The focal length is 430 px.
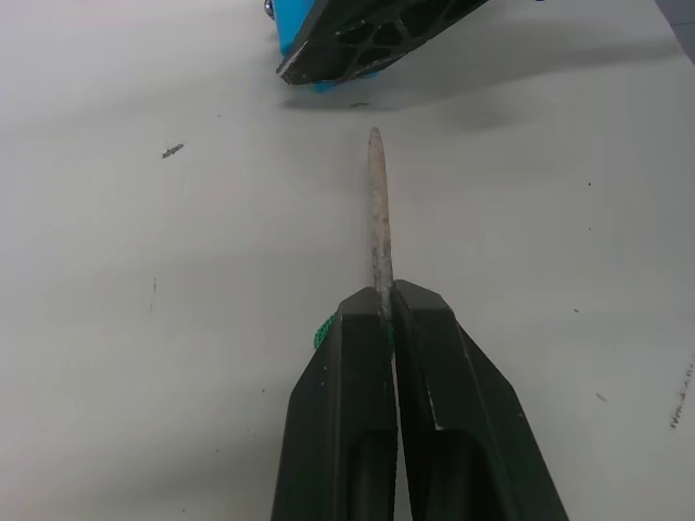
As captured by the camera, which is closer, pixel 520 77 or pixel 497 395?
pixel 497 395

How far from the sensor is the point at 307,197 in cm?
11.7

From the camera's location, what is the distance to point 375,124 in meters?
0.126

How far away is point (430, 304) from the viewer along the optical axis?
79 mm

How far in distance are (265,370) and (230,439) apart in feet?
0.053

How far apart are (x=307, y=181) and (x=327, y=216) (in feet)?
0.043

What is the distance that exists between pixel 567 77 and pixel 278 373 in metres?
0.118

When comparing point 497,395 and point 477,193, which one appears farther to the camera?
point 477,193

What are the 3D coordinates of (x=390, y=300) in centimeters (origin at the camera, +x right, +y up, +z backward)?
(0.9, -0.9, -9.4)

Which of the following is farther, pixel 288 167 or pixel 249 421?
pixel 288 167

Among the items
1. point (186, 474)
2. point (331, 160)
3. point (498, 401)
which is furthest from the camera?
point (331, 160)

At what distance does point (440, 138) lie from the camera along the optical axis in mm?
121

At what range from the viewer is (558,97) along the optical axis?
125 mm

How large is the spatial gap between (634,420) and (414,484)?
54 millimetres

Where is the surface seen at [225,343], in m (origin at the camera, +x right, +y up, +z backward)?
(-0.029, -0.020, -0.103)

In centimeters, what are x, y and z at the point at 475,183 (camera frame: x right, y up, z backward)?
(3.4, 2.0, -11.4)

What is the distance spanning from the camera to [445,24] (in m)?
0.111

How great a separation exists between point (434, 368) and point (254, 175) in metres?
0.081

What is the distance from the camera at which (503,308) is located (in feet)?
0.329

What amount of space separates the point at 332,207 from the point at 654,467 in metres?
0.091

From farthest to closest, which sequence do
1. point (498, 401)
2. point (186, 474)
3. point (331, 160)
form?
point (331, 160)
point (186, 474)
point (498, 401)

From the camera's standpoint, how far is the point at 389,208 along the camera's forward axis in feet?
0.371

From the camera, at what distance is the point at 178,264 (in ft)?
0.372
